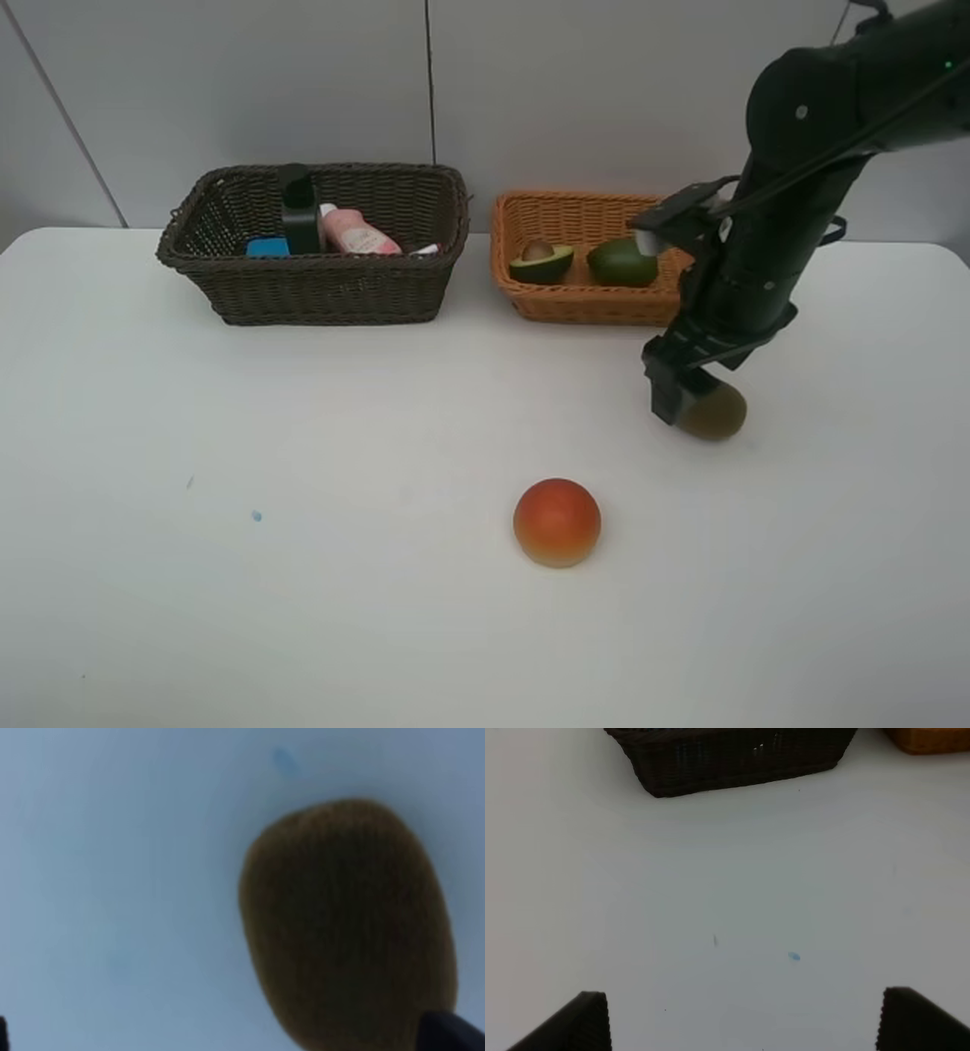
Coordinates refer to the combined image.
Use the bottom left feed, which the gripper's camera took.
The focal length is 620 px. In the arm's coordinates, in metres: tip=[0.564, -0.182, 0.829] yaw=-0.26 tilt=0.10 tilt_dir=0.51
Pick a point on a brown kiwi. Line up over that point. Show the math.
Brown kiwi: pixel (349, 931)
Where the gripper would land: (177, 885)
Error right in the image ≈ 0.053 m
Error up in the image ≈ -0.010 m
Image right, in the arm's axes = (cos(yaw), sin(yaw)) = (cos(-0.26), sin(-0.26)) = (0.966, -0.257)
Image up, in the arm's axes = (-sin(yaw), cos(yaw)) = (0.257, 0.966)
Move = error right × image right + error up × image up = 0.053 × (0.966, -0.257) + (-0.010) × (0.257, 0.966) = (0.049, -0.023) m
New position = tip + move = (0.564, -0.182) + (0.049, -0.023) = (0.613, -0.205) m
Distance to move = √(0.049² + (-0.023)²) = 0.054 m
Already lined up (within 0.02 m)? 0.054 ≥ 0.02, so no
